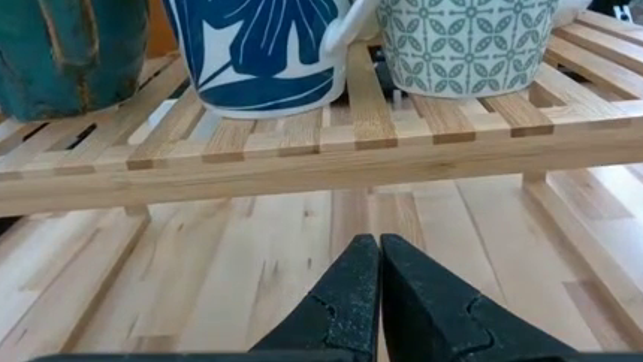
**Along the viewing direction, how far away is the spot at (136, 186)?**
Along the camera's viewing axis, the spot at (136, 186) is 17.6 centimeters out.

**How far away from the viewer does the spot at (60, 126) sit?**
Measured from the camera, the spot at (60, 126) is 21.7 centimeters away.

**Has the spot at (240, 62) got more than 10 centimeters of space between it and the camera? Answer yes or no.**
yes

**Which one is farther, camera-wise: the spot at (41, 199) or the spot at (343, 316)?**
Between the spot at (41, 199) and the spot at (343, 316), the greater distance from the camera belongs to the spot at (41, 199).

**What's the spatial distance between the spot at (60, 126) and the spot at (516, 154)?**
Going straight from the spot at (60, 126) to the spot at (516, 154) covers 19.3 centimeters.

